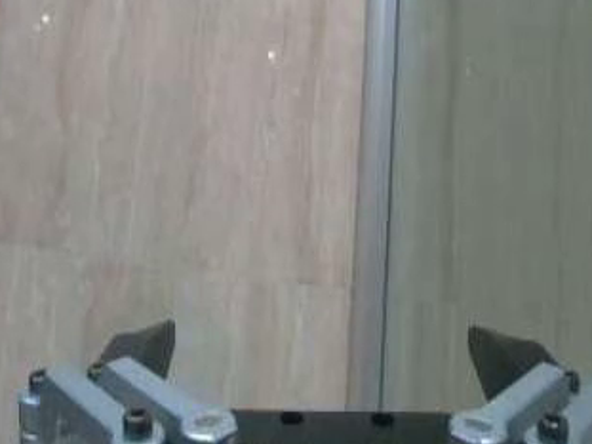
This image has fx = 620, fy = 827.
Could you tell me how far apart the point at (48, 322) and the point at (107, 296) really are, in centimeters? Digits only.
6.6
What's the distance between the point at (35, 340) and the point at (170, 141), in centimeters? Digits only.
22.5
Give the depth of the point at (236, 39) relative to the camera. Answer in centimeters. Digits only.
80.1
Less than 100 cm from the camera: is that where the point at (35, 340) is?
yes
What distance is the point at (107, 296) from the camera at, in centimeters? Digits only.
71.5
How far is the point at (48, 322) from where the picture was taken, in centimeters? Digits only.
68.5
